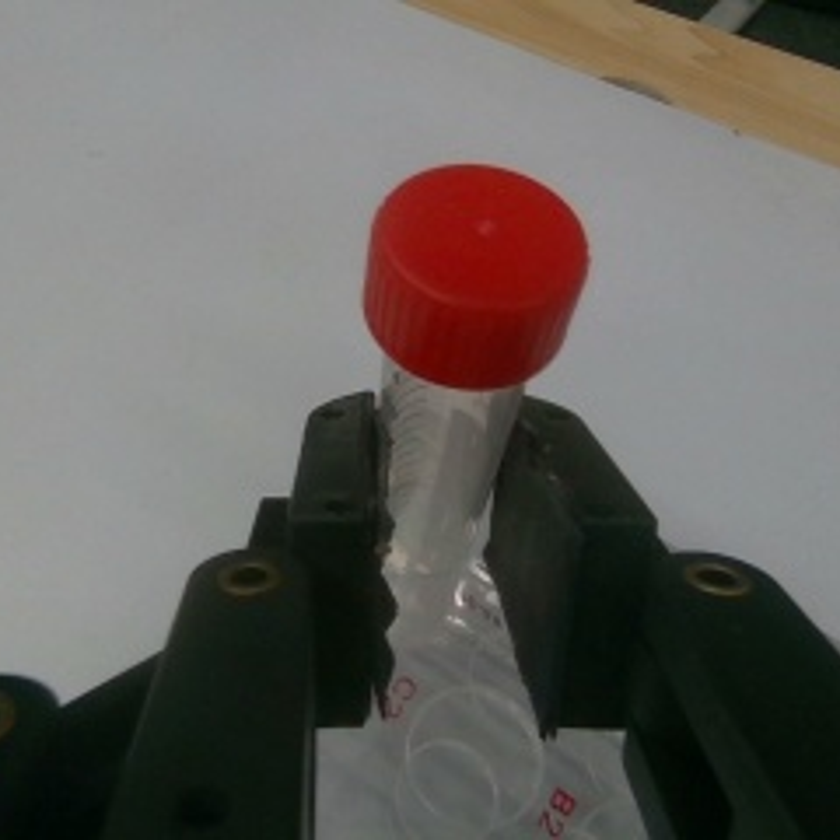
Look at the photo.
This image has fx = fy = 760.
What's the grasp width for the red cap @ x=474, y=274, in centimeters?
1.6 cm.
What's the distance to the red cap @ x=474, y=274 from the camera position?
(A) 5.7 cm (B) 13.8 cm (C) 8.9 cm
(A) 5.7 cm
